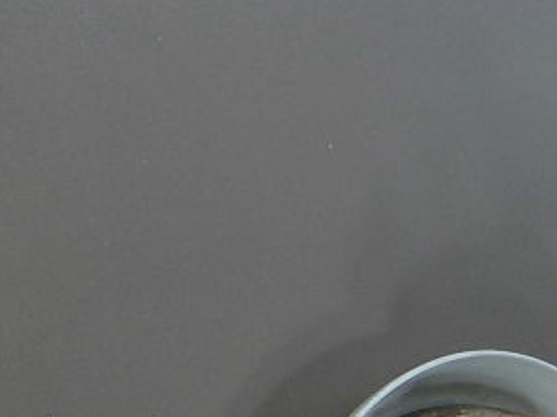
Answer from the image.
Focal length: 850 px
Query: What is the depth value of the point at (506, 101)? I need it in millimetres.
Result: 402
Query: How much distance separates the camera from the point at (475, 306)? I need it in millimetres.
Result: 366
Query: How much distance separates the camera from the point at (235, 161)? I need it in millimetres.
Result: 315
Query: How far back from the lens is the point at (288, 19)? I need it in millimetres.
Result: 343
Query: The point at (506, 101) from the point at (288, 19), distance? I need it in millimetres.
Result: 118
